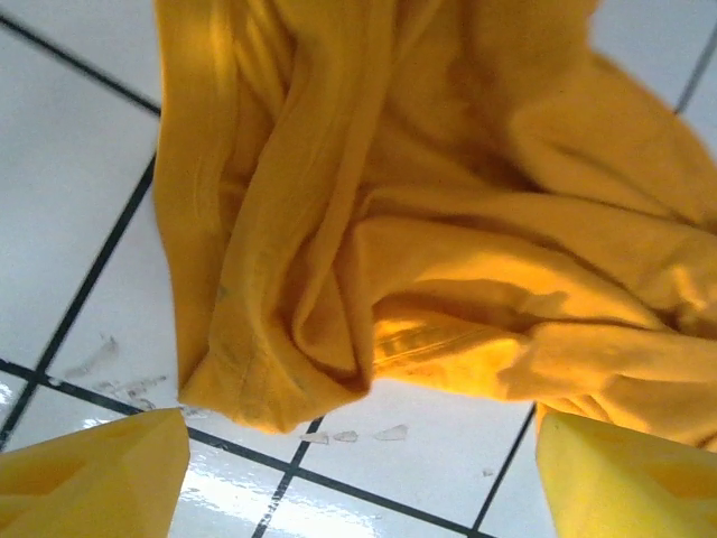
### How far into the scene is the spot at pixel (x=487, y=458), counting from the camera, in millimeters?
About 210 millimeters from the camera.

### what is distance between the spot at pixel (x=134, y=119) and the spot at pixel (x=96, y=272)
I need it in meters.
Estimated: 0.055 meters.

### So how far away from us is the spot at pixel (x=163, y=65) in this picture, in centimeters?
The camera is 14.6 centimeters from the spot at pixel (x=163, y=65).

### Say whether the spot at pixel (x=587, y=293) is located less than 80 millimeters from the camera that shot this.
No.

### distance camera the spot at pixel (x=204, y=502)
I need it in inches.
About 6.8 inches.

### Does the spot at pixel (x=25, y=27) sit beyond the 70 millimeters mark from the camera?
Yes.

